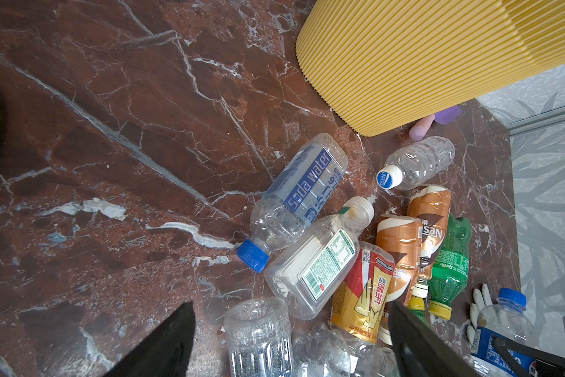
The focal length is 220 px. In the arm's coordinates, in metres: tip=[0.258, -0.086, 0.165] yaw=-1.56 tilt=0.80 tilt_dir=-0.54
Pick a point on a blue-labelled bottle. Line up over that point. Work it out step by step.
Blue-labelled bottle: pixel (289, 206)
Where the gripper would land: (218, 271)
Gap right in the image ≈ 0.057 m
Gap up in the image ≈ 0.060 m
Image right, in the arm's axes = (cos(yaw), sin(yaw)) = (cos(-1.56), sin(-1.56)) = (0.011, -1.000)
Image up, in the arm's axes = (-sin(yaw), cos(yaw)) = (1.000, 0.011)
Move = gap right · image right + gap up · image up = 0.057 · (0.011, -1.000) + 0.060 · (1.000, 0.011) = (0.061, -0.056) m
Target = tip + move = (0.258, -0.086) + (0.061, -0.056) = (0.319, -0.142) m
Distance to move = √(0.061² + (-0.056)²) = 0.083 m
Lined up already (within 0.02 m)? 0.083 ≥ 0.02, so no
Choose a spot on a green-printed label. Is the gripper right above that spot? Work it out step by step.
Green-printed label: pixel (454, 261)
Where the gripper would land: (218, 271)
Gap right in the image ≈ 0.351 m
Gap up in the image ≈ -0.006 m (as if seen from straight overhead; perspective puts the point's pixel above the landing spot)
Image right, in the arm's axes = (cos(yaw), sin(yaw)) = (cos(-1.56), sin(-1.56)) = (0.011, -1.000)
Image up, in the arm's axes = (-sin(yaw), cos(yaw)) = (1.000, 0.011)
Move = gap right · image right + gap up · image up = 0.351 · (0.011, -1.000) + (-0.006) · (1.000, 0.011) = (-0.002, -0.351) m
Target = tip + move = (0.258, -0.086) + (-0.002, -0.351) = (0.256, -0.437) m
Distance to move = √((-0.002)² + (-0.351)²) = 0.351 m
Lined up (within 0.02 m)? 0.351 ≥ 0.02, so no
